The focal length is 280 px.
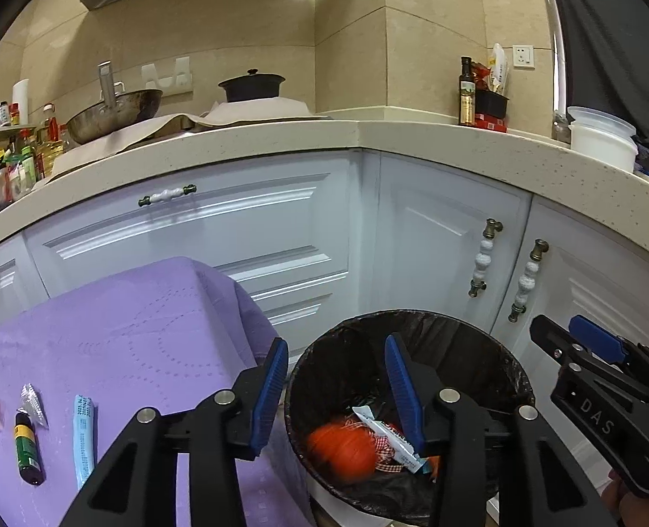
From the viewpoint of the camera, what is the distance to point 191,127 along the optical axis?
1.528ft

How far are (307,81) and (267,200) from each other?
730 millimetres

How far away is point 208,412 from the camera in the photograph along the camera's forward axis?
0.224 ft

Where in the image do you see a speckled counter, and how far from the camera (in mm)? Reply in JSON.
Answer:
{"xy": [489, 150], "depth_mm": 270}

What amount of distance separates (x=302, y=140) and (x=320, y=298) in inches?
15.69

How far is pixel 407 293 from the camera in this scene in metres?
0.549

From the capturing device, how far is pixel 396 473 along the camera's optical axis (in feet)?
0.895

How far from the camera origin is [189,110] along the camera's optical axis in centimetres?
81.1

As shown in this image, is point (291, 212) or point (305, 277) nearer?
point (291, 212)

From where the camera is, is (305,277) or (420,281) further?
(305,277)

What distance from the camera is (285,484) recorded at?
0.127 m

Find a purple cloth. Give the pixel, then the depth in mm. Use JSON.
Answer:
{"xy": [121, 334], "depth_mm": 217}

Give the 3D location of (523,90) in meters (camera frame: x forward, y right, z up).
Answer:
(0.571, 0.622, 0.568)

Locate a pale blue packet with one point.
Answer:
(85, 439)

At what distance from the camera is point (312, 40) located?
85.2cm

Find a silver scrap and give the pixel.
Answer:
[32, 402]

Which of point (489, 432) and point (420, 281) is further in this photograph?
point (420, 281)

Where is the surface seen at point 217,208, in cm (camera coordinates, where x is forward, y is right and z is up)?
(51.0, -21.3, 11.0)

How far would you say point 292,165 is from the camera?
1.735ft

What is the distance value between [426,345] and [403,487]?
0.656 feet

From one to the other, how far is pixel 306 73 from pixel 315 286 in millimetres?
866

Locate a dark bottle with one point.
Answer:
(27, 454)
